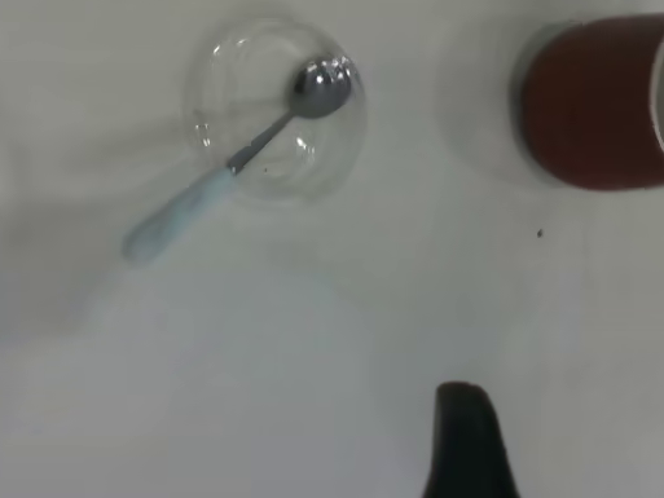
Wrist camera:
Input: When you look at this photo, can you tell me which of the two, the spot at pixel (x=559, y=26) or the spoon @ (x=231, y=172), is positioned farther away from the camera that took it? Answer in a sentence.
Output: The spot at pixel (x=559, y=26) is deeper.
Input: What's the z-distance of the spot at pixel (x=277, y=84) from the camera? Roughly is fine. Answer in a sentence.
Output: It's 15 inches away.
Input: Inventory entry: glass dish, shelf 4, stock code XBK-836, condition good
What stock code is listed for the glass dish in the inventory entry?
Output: XBK-836
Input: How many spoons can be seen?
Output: One
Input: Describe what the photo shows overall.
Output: A clear, round dish sits on a pale surface with a spoon resting across it; the spoon has a shiny metal head and a light blue handle. A reddish-brown, rounded container with a pale rim is partly cut off at the upper right. A dark gripper finger pokes in from the bottom edge.
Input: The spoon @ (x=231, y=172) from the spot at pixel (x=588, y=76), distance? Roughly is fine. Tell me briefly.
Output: Estimated: 7 inches.
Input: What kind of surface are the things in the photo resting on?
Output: A plain, whitish-grey surface
